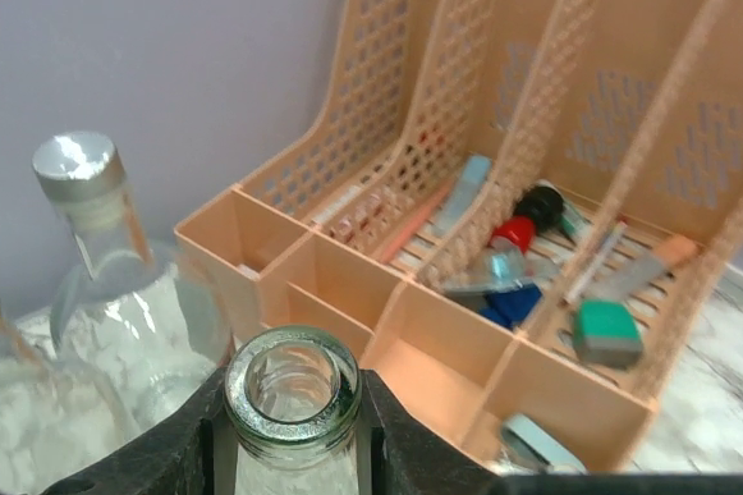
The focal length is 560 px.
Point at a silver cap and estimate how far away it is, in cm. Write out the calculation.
Pixel: (79, 172)
Edge pixels: (39, 181), (115, 151)
Size in the image = sqrt((115 - 39)^2 + (181 - 151)^2) = 82 px
Physical size ≈ 3.1 cm
Depth = focal length * physical size / size in the image = 560 * 3.1 / 82 = 21.2 cm
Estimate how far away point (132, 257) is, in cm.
26.1
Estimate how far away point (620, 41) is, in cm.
42.3
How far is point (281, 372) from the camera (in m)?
0.13
